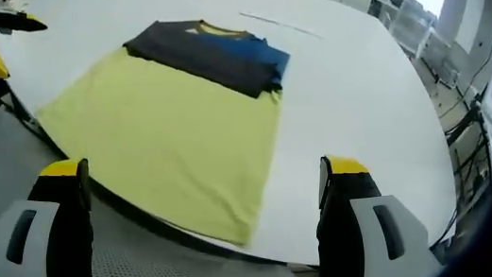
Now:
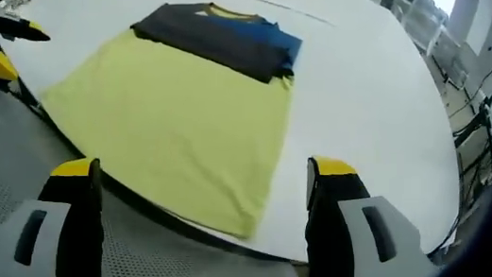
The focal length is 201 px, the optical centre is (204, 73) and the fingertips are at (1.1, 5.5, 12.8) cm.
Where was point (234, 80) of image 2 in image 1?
[224, 96]
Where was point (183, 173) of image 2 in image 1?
[177, 185]
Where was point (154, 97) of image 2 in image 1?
[147, 115]
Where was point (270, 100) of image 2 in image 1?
[259, 115]
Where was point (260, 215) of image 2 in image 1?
[254, 223]
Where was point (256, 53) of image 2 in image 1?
[244, 69]
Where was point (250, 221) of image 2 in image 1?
[245, 228]
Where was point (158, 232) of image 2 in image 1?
[154, 241]
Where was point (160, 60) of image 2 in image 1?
[151, 78]
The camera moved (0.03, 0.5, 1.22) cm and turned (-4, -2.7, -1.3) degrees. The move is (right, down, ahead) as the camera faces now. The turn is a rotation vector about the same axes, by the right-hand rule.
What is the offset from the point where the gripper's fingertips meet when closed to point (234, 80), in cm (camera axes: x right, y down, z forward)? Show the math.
Match in image 1: (224, 96)
Lens distortion: small
With the camera's turn undone = (224, 96) rotated by (4, 2.7, 1.3) degrees = (233, 83)
Shift in y = 83 - 80 = 3 px, too small to triangulate
Estimated depth ≈ 31.0 cm
Right of the camera ≈ 4.8 cm
Down from the camera ≈ 1.1 cm
From the fingertips = (right, down, depth) - fingertips = (4.8, 1.1, 31.0) - (1.1, 5.5, 12.8) = (3.7, -4.4, 18.2) cm
Between the fingers? no
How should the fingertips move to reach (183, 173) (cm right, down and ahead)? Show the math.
Match in image 1: (177, 185)
Lens distortion: too large to triangulate
Estimated depth ≈ 20.3 cm
Right of the camera ≈ -2.3 cm
Down from the camera ≈ 11.1 cm
From the fingertips = (right, down, depth) - fingertips = (-2.3, 11.1, 20.3) - (1.1, 5.5, 12.8) = (-3.4, 5.6, 7.5) cm
Between the fingers? no
